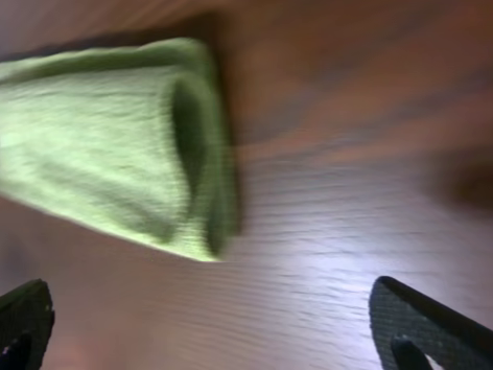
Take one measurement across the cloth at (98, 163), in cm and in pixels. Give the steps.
Physical size ≈ 10.4 cm
Opposite edges: (84, 50), (107, 232)
Apparent size = √((107 - 84)² + (232 - 50)²) = 183 px
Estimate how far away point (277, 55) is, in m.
0.124
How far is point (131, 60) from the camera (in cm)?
16.1
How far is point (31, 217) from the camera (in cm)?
32.2
